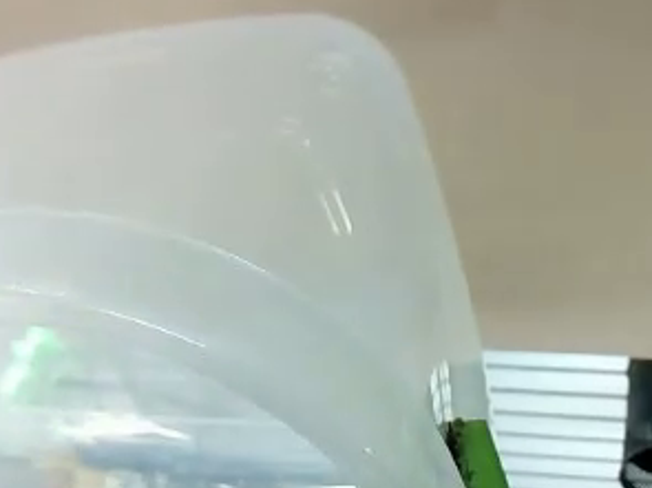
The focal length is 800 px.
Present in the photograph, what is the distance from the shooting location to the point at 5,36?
36.6cm

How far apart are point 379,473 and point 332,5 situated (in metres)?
0.237

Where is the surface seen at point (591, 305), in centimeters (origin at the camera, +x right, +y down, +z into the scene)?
(12.5, 2.9, 36.5)

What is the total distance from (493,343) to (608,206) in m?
0.108

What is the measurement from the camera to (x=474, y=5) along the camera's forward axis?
0.945 ft

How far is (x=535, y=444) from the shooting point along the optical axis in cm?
67.8

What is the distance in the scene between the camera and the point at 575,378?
0.612 meters

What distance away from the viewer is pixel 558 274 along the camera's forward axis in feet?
1.181

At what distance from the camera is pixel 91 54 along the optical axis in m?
0.348

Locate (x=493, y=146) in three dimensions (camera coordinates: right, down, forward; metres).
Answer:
(0.069, -0.041, 0.326)

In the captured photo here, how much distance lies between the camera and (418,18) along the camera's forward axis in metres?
0.300

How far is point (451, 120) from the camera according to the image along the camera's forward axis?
32.4cm

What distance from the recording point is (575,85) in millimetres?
295

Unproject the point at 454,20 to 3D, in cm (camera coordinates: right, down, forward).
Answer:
(4.7, -8.5, 29.5)
